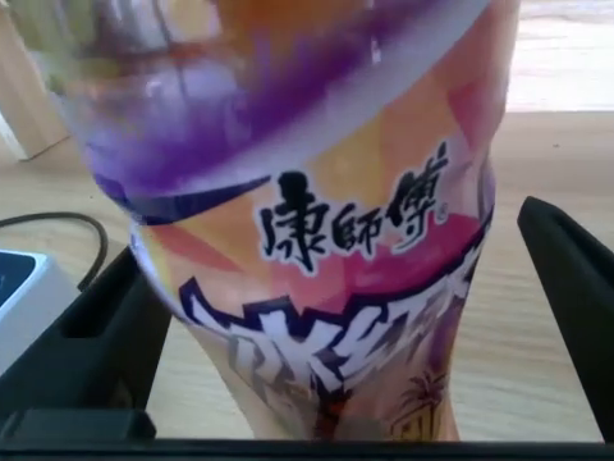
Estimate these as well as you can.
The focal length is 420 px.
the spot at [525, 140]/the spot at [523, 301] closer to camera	The spot at [523, 301].
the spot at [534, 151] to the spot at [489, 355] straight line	6.5 inches.
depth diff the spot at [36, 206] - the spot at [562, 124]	2.8 inches.
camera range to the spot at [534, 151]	10.4 inches.
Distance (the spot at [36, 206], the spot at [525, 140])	15.0 inches.
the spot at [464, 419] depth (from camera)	5.8 inches.
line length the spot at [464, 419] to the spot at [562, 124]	9.1 inches.
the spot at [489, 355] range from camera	6.2 inches.
